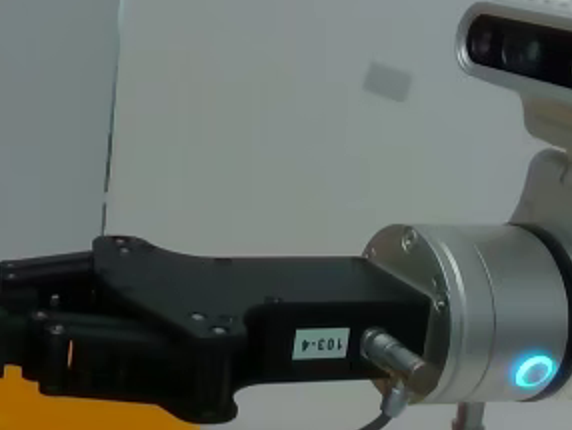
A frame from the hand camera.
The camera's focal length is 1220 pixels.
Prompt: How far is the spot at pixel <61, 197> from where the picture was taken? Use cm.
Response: It's 82.7cm away.

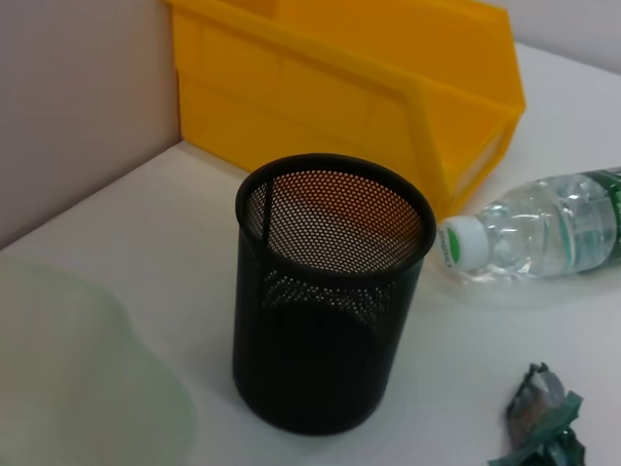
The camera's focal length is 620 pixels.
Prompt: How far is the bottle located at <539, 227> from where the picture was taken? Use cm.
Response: It's 36.8cm away.

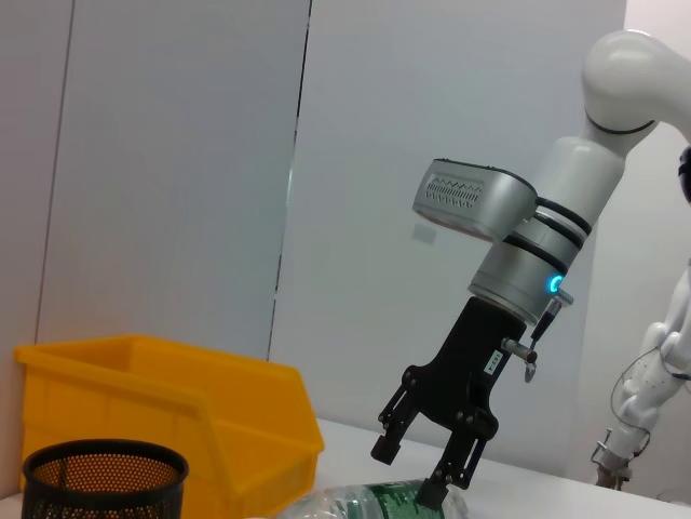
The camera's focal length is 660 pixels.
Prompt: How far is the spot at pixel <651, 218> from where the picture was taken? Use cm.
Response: It's 237.8cm away.

